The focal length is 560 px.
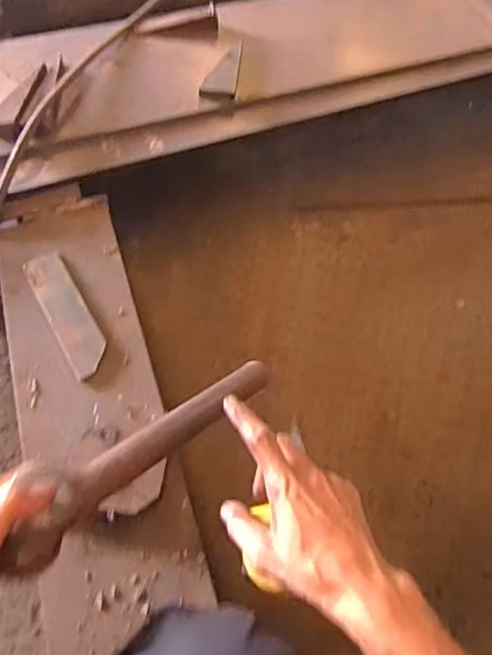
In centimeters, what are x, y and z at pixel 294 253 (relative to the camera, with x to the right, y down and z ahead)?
(12.8, -19.8, 146.0)

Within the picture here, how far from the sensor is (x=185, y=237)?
137.1 cm

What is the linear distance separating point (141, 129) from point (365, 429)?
0.795 m

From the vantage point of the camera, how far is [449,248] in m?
1.513

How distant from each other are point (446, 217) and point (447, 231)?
0.202 ft

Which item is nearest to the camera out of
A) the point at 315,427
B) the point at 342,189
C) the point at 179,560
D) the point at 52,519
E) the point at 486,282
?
the point at 52,519

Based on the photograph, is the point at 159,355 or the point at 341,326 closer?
the point at 159,355

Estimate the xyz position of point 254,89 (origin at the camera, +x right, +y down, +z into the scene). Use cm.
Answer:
(1.8, -51.2, 114.6)

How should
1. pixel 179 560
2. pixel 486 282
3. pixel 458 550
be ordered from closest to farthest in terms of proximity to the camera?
pixel 179 560
pixel 458 550
pixel 486 282

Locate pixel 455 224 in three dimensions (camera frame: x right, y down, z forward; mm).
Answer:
(601, -296, 1565)

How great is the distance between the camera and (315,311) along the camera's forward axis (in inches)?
55.38

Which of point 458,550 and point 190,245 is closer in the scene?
point 458,550

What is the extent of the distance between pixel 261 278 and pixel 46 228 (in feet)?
1.879

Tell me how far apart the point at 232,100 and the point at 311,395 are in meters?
0.675

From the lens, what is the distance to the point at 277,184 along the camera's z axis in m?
1.555

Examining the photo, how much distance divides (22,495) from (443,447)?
1.034 m

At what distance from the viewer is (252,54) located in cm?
119.6

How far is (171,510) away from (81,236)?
50.5 centimetres

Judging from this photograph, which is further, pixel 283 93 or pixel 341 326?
pixel 341 326

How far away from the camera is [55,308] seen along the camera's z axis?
34.76 inches

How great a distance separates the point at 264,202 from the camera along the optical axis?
150.6 cm

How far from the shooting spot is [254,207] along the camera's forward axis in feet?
4.871

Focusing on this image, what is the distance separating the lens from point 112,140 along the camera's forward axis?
105.5 centimetres
